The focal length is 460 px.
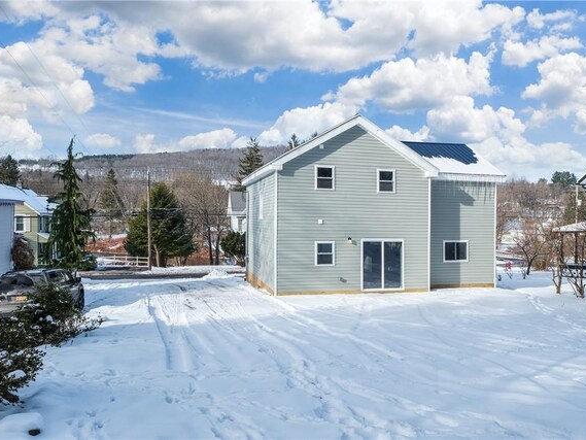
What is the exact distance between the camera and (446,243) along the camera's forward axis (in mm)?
19209

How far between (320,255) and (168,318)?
6.48m

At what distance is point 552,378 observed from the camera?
7.34 m

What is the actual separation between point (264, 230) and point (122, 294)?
6.62 m

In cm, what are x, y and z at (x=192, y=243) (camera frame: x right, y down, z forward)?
(-953, 224, 4347)

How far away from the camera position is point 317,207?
1727 cm

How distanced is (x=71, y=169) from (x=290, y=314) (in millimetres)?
11193

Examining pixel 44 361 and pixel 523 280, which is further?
pixel 523 280

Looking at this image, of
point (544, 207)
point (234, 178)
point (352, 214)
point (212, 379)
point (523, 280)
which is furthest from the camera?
point (234, 178)

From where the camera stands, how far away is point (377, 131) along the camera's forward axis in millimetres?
17637

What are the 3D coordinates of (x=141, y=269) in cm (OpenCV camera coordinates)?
(-1236, 404, 3765)

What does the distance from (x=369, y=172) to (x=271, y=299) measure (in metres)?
6.18

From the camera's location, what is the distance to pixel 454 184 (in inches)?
763

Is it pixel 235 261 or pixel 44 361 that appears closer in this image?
pixel 44 361

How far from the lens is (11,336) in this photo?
5.89 m

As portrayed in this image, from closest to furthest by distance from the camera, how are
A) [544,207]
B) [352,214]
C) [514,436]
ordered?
[514,436] < [352,214] < [544,207]

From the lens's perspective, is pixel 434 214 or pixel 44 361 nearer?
pixel 44 361

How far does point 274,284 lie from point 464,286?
8389mm

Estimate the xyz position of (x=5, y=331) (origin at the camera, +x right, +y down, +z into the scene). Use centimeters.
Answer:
(-368, 142, 594)

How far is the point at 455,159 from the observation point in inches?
807

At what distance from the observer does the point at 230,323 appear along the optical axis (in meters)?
12.1

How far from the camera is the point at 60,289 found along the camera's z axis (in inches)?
411

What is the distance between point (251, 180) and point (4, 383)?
52.6ft
